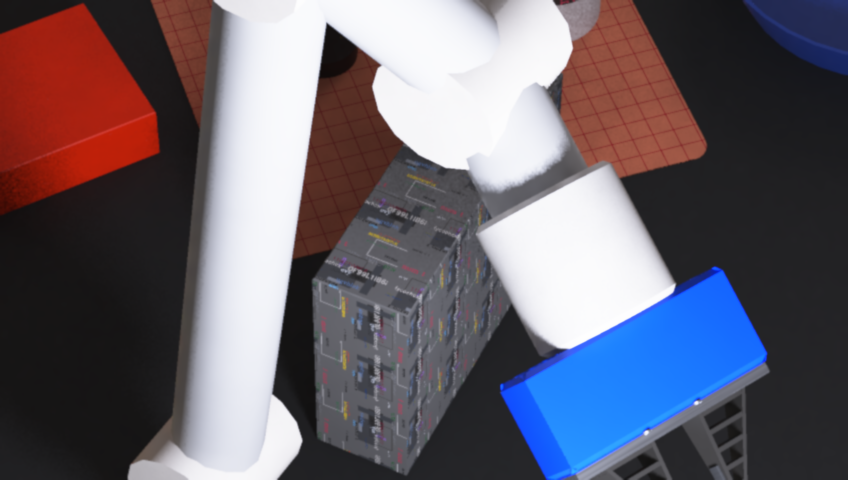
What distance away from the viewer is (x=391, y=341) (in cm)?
173.1

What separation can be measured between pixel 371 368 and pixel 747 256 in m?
0.315

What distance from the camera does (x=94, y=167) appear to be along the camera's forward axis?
1976 millimetres

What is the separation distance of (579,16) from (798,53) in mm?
156

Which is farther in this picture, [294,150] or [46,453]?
[46,453]

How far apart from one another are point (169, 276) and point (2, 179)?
12.8 cm

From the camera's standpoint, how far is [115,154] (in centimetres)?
197.7

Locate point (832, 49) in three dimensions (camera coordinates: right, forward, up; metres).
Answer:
(0.280, 2.006, 0.130)

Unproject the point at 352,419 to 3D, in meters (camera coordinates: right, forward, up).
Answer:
(-0.044, 1.811, -0.111)

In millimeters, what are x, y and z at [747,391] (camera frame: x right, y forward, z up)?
(207, 1875, -97)

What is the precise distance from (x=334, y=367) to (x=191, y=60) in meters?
0.359

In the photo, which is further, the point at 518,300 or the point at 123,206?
the point at 123,206

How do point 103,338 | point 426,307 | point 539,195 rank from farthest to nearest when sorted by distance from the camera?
point 103,338, point 426,307, point 539,195

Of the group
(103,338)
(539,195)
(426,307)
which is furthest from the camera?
(103,338)

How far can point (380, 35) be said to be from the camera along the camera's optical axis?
52.79 inches

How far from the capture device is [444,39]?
53.68 inches

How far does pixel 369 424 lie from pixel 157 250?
0.226m

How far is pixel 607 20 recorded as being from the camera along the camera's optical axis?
2082 mm

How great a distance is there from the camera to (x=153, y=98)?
203.1 centimetres

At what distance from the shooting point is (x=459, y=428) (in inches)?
73.00

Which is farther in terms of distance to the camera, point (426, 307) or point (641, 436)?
point (426, 307)

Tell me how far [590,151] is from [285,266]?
0.553 m

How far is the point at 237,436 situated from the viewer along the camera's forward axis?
5.244ft
